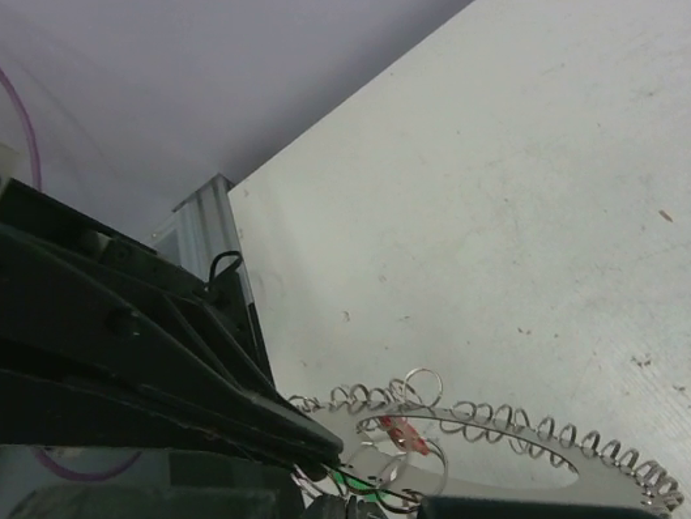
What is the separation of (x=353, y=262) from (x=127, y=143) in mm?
378

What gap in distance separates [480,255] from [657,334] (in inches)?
5.58

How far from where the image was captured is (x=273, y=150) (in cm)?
74.3

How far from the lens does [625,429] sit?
300 millimetres

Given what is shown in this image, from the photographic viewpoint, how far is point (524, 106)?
471 mm

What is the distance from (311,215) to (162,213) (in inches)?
12.36

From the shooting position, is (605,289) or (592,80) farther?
(592,80)

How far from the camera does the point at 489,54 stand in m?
0.535

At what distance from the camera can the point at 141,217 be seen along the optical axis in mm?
771

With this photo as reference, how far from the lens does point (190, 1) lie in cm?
58.2

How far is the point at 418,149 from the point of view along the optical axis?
1.721 feet

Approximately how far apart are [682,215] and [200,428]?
34.4 centimetres

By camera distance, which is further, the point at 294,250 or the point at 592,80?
the point at 294,250

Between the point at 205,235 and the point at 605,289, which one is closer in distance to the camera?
the point at 605,289

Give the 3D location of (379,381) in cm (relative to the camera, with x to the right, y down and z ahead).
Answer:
(2.7, 9.8, 41.3)

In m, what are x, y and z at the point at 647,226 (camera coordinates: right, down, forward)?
(0.208, -0.023, 0.352)

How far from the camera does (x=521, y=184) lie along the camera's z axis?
429mm
